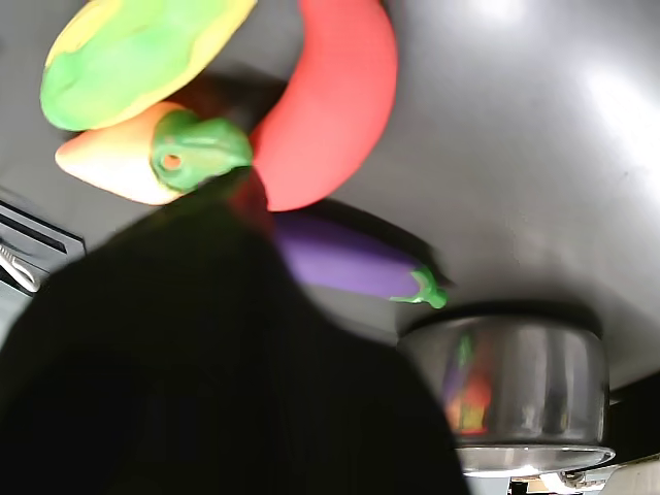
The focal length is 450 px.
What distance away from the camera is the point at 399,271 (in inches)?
9.03

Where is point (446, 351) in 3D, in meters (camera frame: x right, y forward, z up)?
(0.083, 0.279, -0.066)

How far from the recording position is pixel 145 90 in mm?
133

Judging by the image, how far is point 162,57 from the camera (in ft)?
0.394

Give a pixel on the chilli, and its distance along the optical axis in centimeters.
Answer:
(334, 102), 14.1 centimeters

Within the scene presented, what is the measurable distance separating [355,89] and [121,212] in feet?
0.684

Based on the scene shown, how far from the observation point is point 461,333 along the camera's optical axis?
0.278 m

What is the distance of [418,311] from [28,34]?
0.301 m

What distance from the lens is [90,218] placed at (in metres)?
0.295

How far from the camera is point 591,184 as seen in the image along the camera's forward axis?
172mm

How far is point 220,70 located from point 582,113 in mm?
148

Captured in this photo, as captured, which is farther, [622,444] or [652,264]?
[622,444]

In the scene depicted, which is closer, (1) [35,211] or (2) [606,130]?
(2) [606,130]

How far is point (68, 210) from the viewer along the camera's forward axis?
29.3 cm

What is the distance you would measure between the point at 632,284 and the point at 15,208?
1.577 feet

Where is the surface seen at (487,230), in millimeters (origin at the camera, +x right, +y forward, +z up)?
(87, 218, 10)

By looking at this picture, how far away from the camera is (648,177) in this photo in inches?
6.16

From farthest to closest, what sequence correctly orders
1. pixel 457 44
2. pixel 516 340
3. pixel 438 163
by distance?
1. pixel 516 340
2. pixel 438 163
3. pixel 457 44
